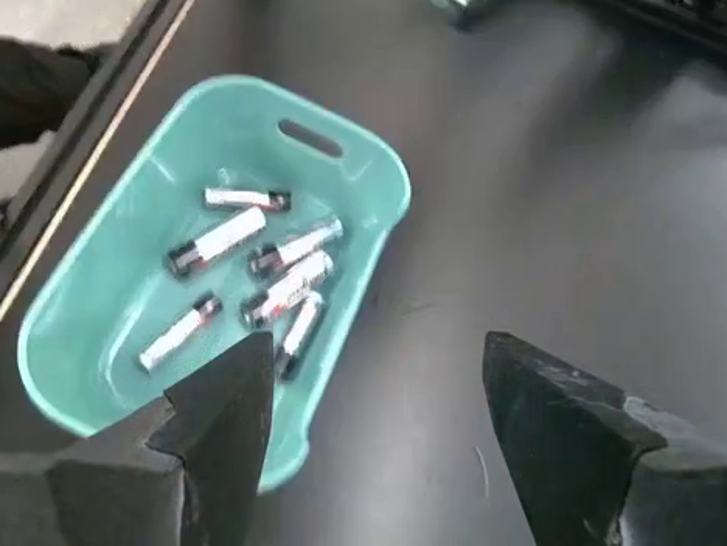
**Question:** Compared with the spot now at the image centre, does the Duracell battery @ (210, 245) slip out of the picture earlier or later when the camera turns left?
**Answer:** Later.

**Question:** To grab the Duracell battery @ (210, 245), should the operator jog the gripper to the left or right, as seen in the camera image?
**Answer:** Left.

